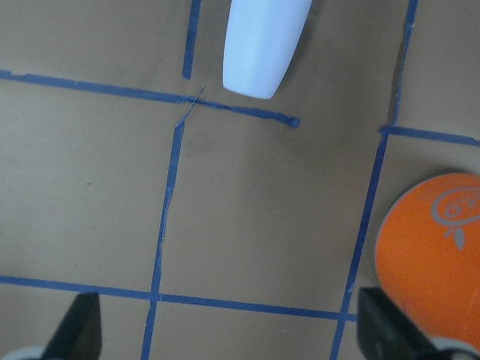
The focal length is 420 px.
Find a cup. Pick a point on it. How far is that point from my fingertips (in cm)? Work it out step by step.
Where the fingertips would meet: at (226, 299), depth ~ 16.0 cm
Cup: at (270, 9), depth ~ 38.6 cm
Ahead = object depth - fingertip depth = 38.6 - 16.0 = 22.6 cm
Right of the fingertips ~ 5.8 cm
Down from the fingertips ~ -18.8 cm
Total distance = sqrt(ahead**2 + right**2 + down**2) = sqrt(22.6**2 + 5.8**2 + (-18.8)**2) = 30.0 cm
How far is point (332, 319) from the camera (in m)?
0.519
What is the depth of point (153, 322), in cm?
51.0
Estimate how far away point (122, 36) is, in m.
0.453
